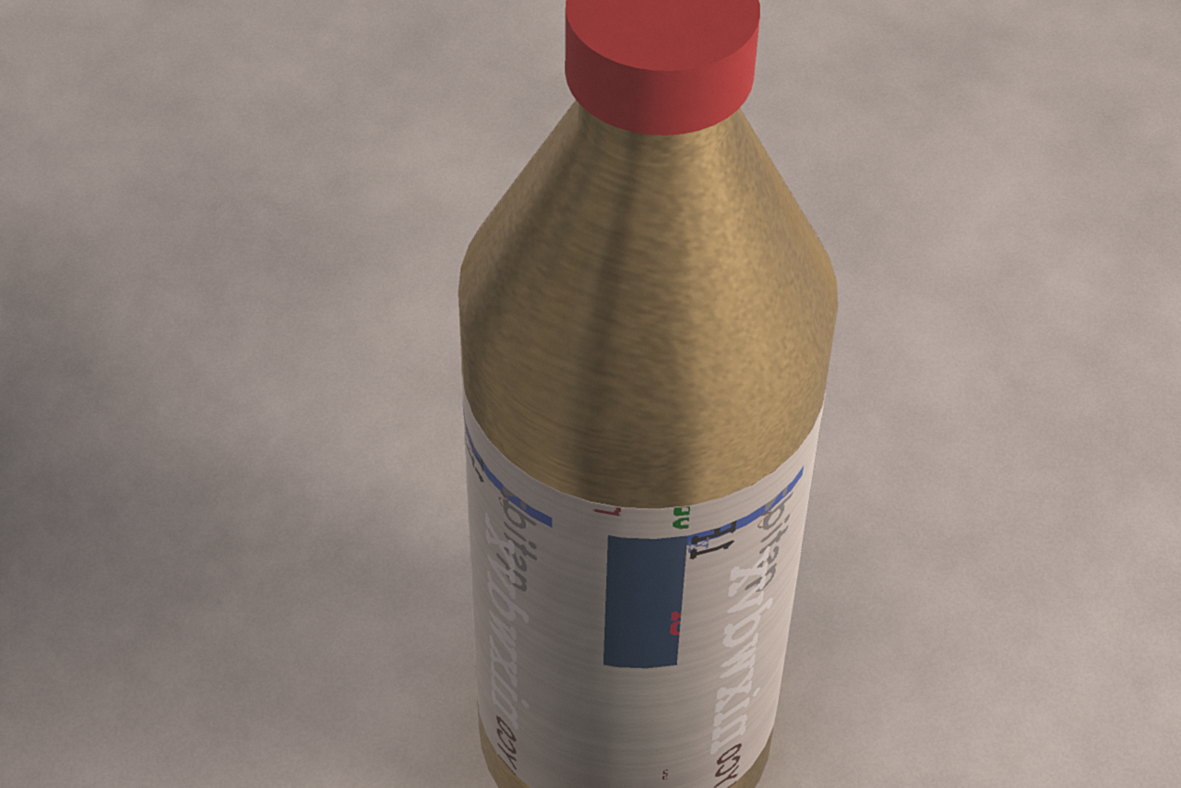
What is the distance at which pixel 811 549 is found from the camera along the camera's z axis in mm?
516

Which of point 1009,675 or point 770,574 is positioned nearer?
point 770,574

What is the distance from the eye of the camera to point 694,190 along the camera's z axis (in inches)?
13.26

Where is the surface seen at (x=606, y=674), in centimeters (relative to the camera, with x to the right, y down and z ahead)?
(0.3, 5.4, 40.9)

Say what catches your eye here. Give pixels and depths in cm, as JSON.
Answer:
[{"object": "bottle", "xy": [641, 415], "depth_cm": 35.1}]

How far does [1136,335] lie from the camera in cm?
56.3

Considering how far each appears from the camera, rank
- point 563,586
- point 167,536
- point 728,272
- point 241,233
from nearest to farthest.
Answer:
point 728,272
point 563,586
point 167,536
point 241,233

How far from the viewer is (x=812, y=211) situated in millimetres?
591

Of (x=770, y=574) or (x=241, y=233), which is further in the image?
(x=241, y=233)

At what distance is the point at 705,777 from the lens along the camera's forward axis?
44.5 centimetres

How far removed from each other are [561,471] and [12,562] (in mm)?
199

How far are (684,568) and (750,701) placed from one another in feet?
0.205

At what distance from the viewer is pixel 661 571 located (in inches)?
15.06

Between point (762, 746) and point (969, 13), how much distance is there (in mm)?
280

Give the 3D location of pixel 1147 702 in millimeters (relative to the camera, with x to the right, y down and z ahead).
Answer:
(128, 71, 489)

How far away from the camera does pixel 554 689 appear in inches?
16.52

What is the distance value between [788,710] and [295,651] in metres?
0.115

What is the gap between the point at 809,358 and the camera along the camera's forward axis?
361 mm
